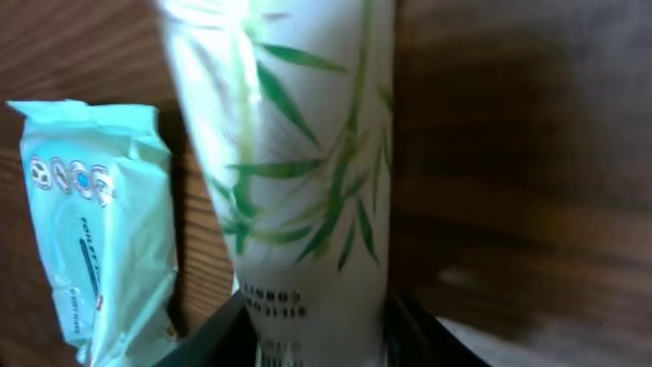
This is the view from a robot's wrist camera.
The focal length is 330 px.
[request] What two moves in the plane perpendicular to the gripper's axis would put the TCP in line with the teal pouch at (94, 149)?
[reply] left: 8.0 cm, up: 3.4 cm
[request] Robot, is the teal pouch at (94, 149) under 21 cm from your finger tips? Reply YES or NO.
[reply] YES
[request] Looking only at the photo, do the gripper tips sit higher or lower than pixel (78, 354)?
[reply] higher
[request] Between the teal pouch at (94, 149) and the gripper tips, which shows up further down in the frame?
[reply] the gripper tips
